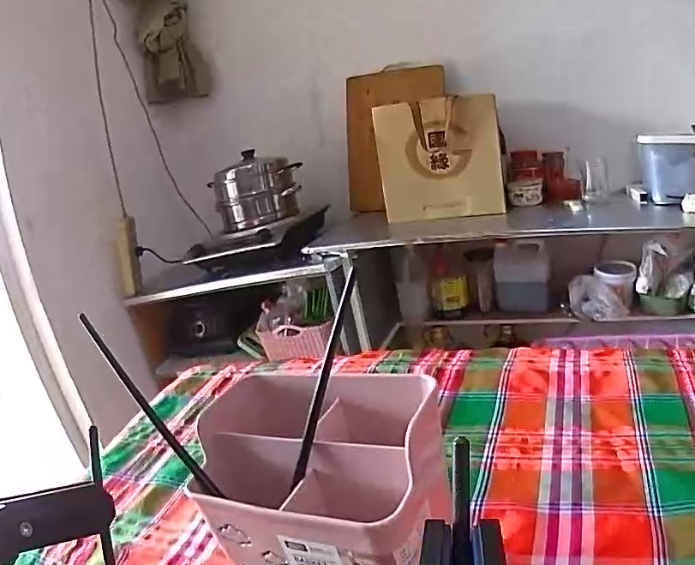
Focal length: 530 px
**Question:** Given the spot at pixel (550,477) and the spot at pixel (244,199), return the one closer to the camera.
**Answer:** the spot at pixel (550,477)

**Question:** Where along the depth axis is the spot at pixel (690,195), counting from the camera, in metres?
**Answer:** 1.06 m

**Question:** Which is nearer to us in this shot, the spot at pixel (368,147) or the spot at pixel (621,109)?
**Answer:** the spot at pixel (621,109)

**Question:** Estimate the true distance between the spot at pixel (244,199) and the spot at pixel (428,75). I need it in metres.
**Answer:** 0.64 m

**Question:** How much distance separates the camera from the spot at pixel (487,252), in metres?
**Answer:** 1.51 m

